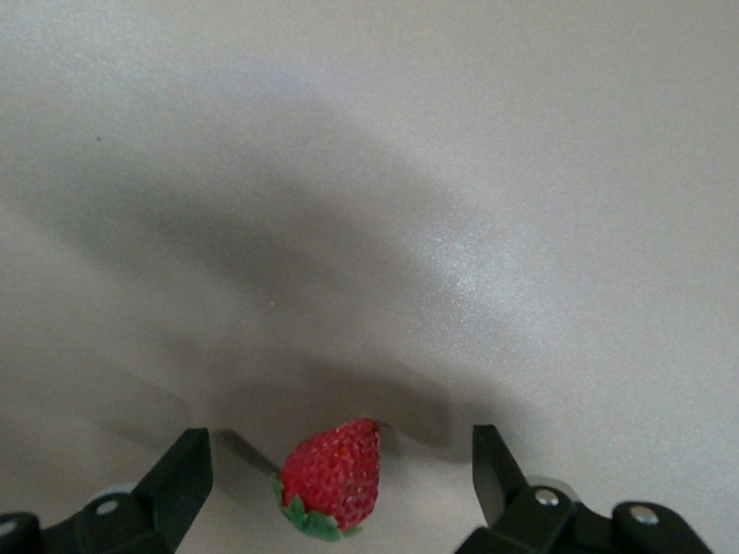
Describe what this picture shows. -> A red strawberry with green leaves lies on a plain, pale surface between the two black fingers of a gripper.
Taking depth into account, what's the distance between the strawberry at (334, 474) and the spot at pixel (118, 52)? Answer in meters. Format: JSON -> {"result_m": 0.142}
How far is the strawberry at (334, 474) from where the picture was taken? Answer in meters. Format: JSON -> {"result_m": 0.127}
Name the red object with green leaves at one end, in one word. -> Strawberry
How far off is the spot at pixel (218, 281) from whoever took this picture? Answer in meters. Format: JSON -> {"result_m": 0.142}
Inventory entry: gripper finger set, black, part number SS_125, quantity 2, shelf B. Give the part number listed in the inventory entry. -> SS_125
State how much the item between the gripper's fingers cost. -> The photo can't show what it cost, so I can't tell.
